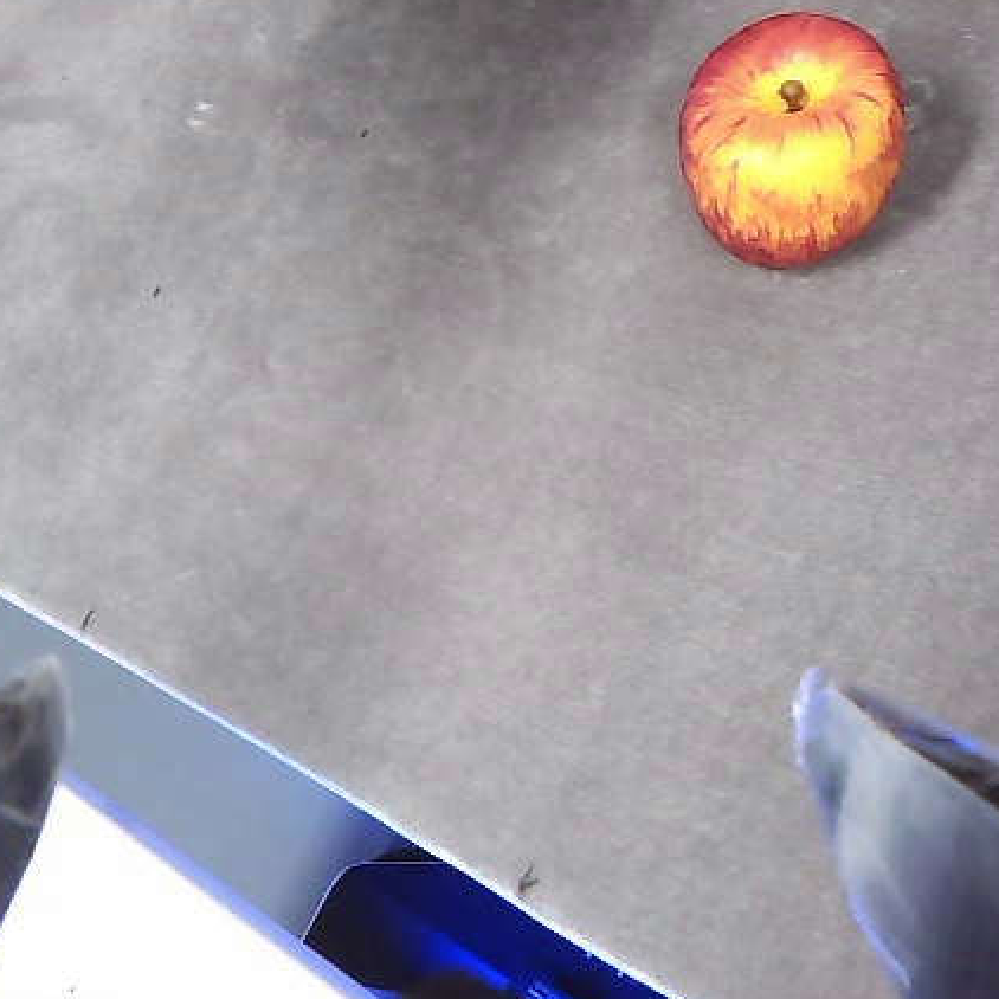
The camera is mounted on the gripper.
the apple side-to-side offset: 10.7 centimeters right
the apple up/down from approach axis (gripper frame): 5.5 centimeters up
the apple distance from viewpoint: 32.3 centimeters
